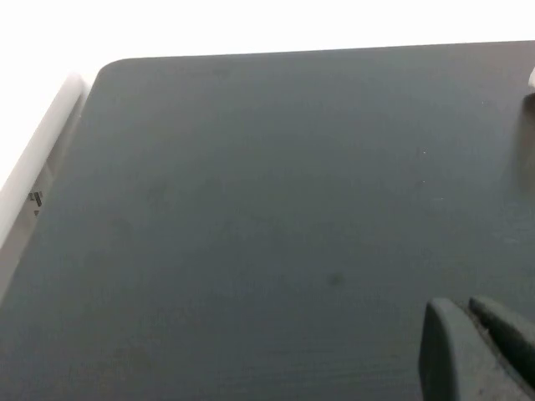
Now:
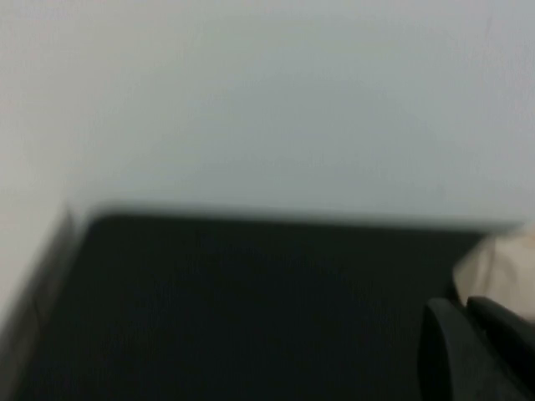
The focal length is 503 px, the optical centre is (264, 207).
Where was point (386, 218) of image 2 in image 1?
[437, 36]
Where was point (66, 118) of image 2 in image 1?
out of view
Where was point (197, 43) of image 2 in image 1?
out of view
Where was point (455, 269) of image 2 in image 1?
[527, 68]
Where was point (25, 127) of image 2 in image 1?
out of view
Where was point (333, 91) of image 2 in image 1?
out of view
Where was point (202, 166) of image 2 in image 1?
out of view
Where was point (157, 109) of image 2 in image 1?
out of view
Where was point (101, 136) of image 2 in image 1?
out of view
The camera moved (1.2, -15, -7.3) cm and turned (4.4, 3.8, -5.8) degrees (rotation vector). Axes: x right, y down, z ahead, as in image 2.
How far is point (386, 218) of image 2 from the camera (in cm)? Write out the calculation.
Same point in image 1: (437, 36)
Lens distortion: small
Without the rotation = (437, 36) rotated by (-4.4, -3.8, 5.8) degrees = (411, 97)
Parallax in y = 97 − 218 = -121 px
Pixels from centre = 97 − 207 = -110 px
Depth = (focal length × move down − pixels from centre × move ahead) / parallax = (503 × (-15) − (-110) × (-7.3)) / (-121) = (-7545 − 803) / (-121) = -8348 / (-121) = 69.0 cm
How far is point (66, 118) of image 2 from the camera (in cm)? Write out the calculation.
Same point in image 1: out of view, so can't triangulate
Estimated depth ≈ 59.4 cm
